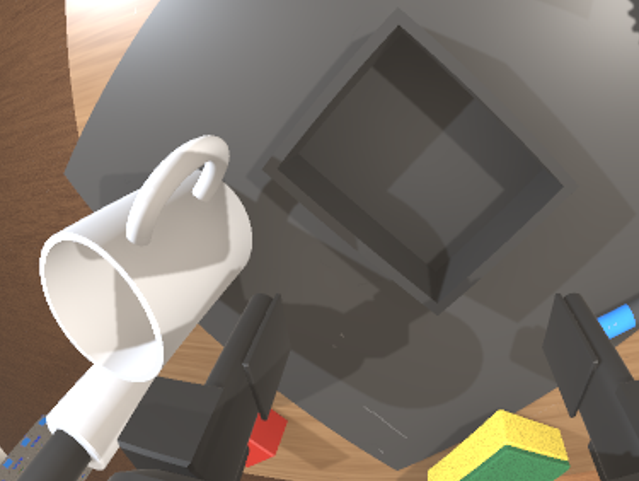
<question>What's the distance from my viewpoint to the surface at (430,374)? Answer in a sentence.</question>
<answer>The camera's distance to the surface at (430,374) comes out to 215 mm.</answer>
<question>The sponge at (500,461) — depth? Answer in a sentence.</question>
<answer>From where the picture was taken, the sponge at (500,461) is about 190 mm away.</answer>
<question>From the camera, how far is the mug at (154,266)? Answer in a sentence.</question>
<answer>The mug at (154,266) is at a depth of 132 mm.</answer>
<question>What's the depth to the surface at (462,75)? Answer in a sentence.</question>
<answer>The z-distance from the camera to the surface at (462,75) is 121 mm.</answer>
